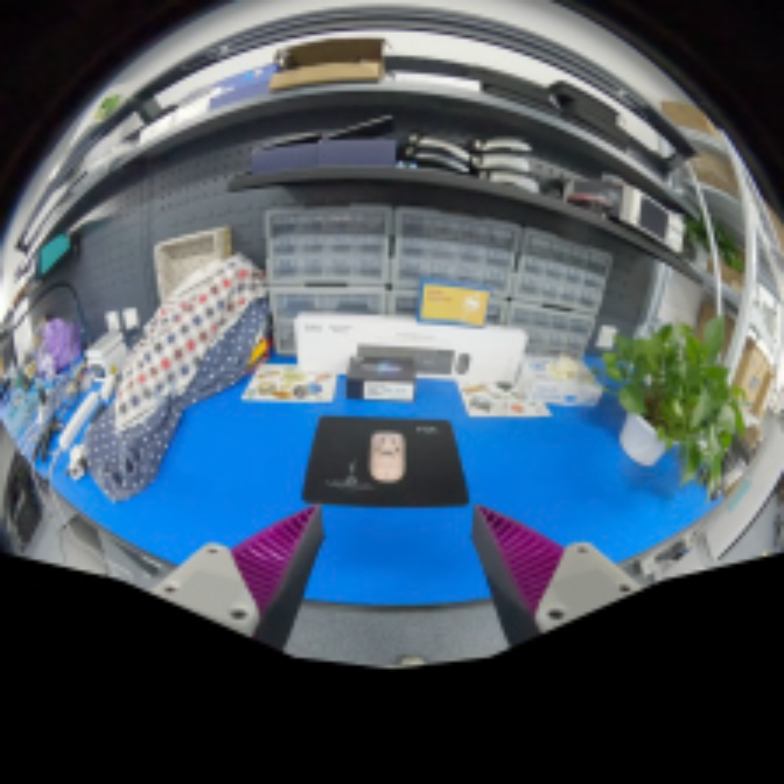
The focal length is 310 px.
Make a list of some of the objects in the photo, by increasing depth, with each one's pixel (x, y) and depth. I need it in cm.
black mouse pad: [337, 463]; 50.4 cm
pink computer mouse: [386, 446]; 53.1 cm
polka dot cloth: [208, 302]; 58.3 cm
clear plastic container: [428, 243]; 61.8 cm
clear plastic container: [337, 243]; 61.9 cm
yellow box: [439, 299]; 62.6 cm
small black box: [390, 379]; 63.9 cm
clear plastic container: [551, 271]; 63.9 cm
cardboard box: [327, 341]; 68.2 cm
illustrated paper card: [274, 383]; 68.7 cm
clear plastic container: [285, 302]; 69.3 cm
clear plastic container: [400, 302]; 69.7 cm
illustrated paper card: [495, 397]; 70.1 cm
clear plastic container: [547, 330]; 73.9 cm

